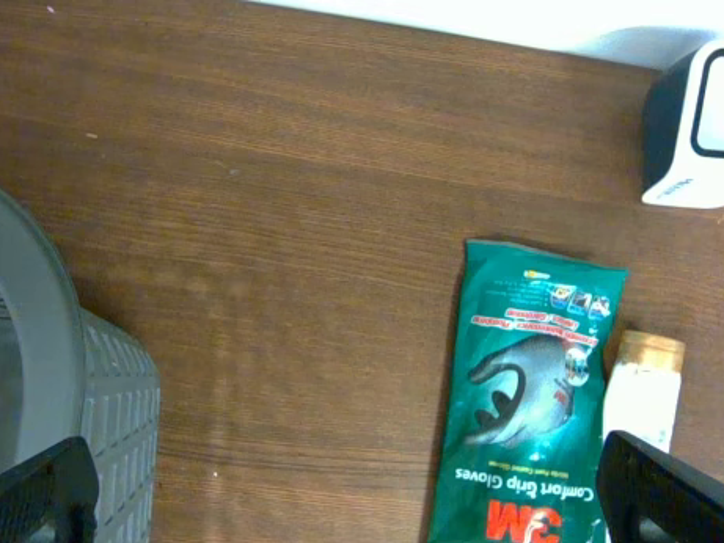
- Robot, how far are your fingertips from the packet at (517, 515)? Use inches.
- 14.5in.
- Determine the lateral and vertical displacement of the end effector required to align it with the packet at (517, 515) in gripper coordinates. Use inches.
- Right: 5.2in, down: 10.7in.
